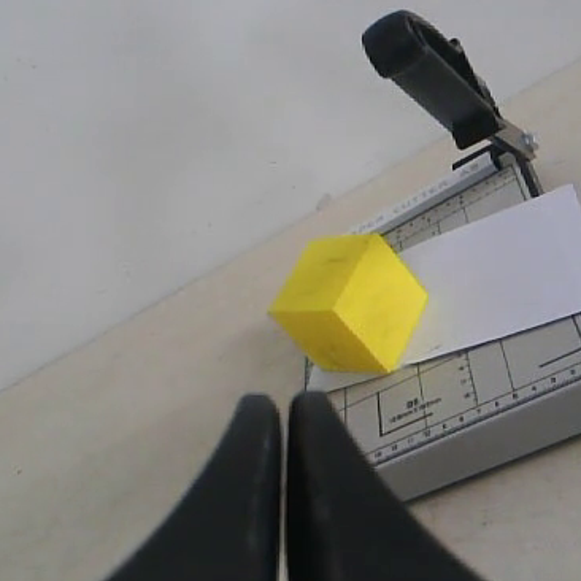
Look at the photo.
The true width of the cube located at (351, 303) is 3.3 inches.
The cube located at (351, 303) sits 17.4 inches from the camera.
